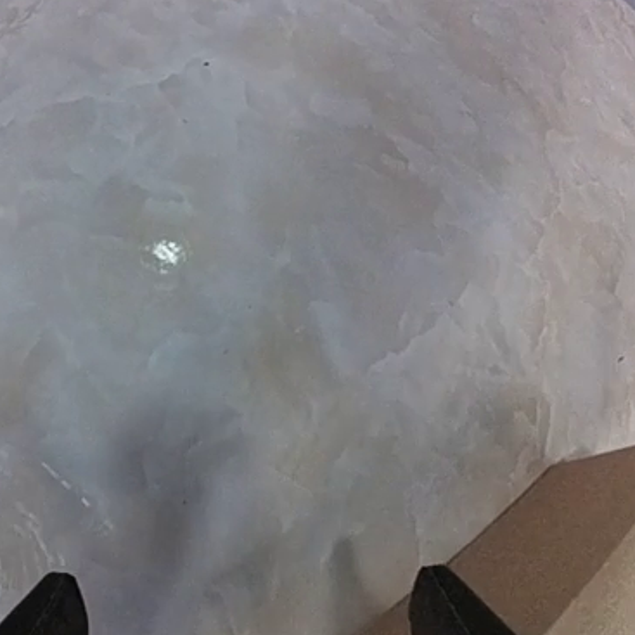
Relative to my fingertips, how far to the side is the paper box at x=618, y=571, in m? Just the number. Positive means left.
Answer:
-0.081
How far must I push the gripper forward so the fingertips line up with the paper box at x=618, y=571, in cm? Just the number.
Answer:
0.6
